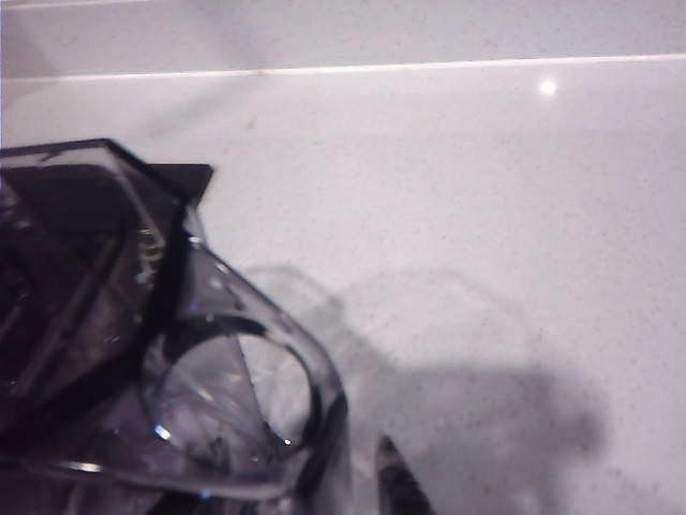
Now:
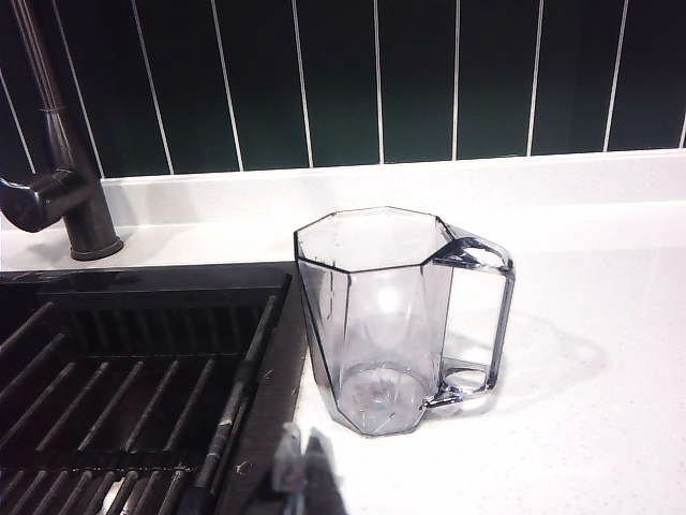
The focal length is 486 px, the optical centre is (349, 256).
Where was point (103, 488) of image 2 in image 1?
out of view
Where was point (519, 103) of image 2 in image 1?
out of view
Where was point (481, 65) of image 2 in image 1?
out of view
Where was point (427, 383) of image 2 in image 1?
out of view
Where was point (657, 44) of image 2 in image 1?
out of view
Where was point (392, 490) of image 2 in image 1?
out of view
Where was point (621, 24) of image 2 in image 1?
out of view
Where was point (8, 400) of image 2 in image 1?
out of view
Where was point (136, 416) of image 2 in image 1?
out of view
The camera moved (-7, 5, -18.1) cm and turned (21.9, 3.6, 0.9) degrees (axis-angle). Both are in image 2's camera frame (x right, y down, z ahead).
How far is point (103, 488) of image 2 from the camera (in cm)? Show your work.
In image 1: out of view, so can't triangulate
Depth by eye: about 31.2 cm
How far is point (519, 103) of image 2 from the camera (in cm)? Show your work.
In image 1: out of view, so can't triangulate
Depth by eye: about 49.5 cm
